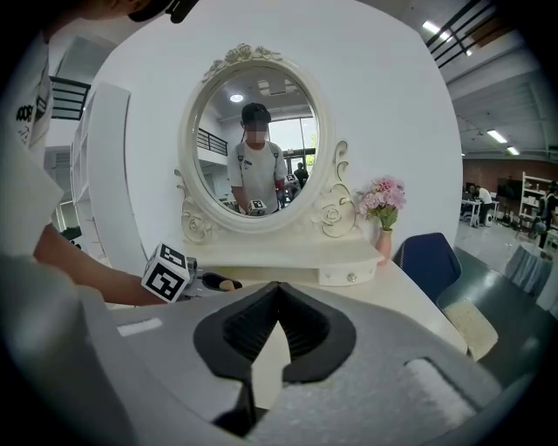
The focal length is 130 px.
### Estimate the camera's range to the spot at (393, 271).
The spot at (393, 271) sits about 0.341 metres away.

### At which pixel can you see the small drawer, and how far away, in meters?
(348, 275), 0.328 metres

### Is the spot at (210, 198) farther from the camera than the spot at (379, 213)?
Yes

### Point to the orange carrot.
This image doesn't seem to have an orange carrot in it.

